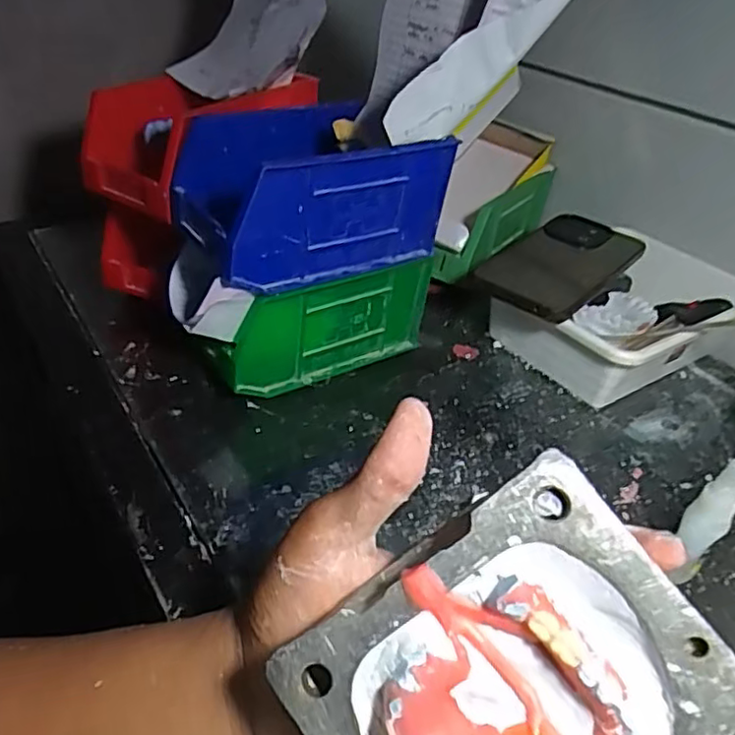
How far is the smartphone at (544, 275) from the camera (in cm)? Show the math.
Edge pixels: (465, 283), (644, 244)
True span across the line of sight ≈ 14.8 cm
Apparent span = √((644 − 465)² + (283 − 244)²) = 183 px
Focal length ≈ 640 px
Depth = focal length × true span ÷ apparent span = 640 × 14.8 ÷ 183 = 51.8 cm
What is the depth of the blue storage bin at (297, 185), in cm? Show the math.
Edge pixels: (171, 210), (449, 182)
True span across the line of sight ≈ 19.4 cm
Apparent span = √((449 − 171)² + (210 − 182)²) = 279 px
Depth = focal length × true span ÷ apparent span = 640 × 19.4 ÷ 279 = 44.5 cm
